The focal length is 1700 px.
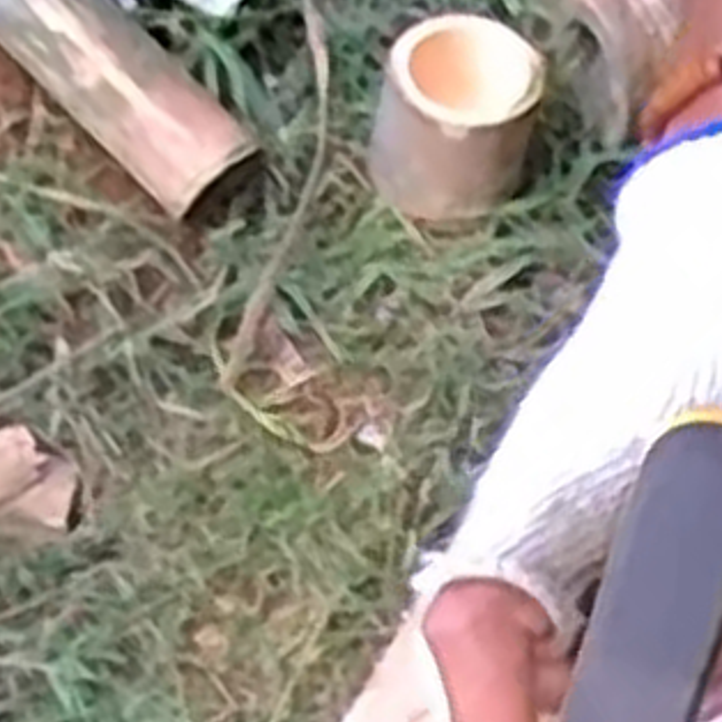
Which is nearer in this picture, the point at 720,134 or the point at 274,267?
the point at 720,134

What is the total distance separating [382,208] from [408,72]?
0.288ft

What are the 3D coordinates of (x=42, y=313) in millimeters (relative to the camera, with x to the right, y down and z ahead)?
(-154, -23, 827)

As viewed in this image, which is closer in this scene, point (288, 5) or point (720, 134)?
point (720, 134)

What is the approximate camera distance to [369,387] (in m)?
0.819

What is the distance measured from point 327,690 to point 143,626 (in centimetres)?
8.4

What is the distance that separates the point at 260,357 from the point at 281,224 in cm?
7.5

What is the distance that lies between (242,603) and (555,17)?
34.6 centimetres

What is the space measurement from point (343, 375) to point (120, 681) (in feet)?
0.599

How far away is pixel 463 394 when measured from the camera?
0.812 meters

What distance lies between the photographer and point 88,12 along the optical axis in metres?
0.843

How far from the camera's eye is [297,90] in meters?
0.874

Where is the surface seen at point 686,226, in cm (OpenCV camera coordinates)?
(7.7, -3.2, 40.0)

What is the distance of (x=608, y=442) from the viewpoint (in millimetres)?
359

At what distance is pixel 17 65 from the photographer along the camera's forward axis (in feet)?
2.906

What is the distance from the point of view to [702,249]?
0.390m

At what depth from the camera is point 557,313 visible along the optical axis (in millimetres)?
838

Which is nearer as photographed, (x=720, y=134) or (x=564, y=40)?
(x=720, y=134)

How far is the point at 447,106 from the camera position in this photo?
805mm

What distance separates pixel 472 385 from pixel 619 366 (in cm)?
43.4

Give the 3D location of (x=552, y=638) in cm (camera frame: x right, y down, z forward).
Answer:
(3.9, 5.6, 34.6)
